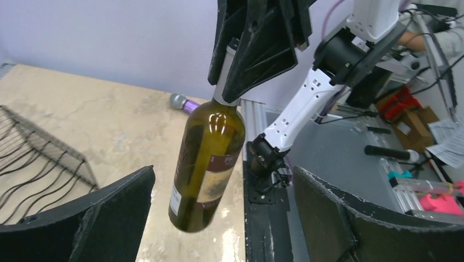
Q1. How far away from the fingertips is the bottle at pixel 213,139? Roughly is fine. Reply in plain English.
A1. That's about 12 centimetres.

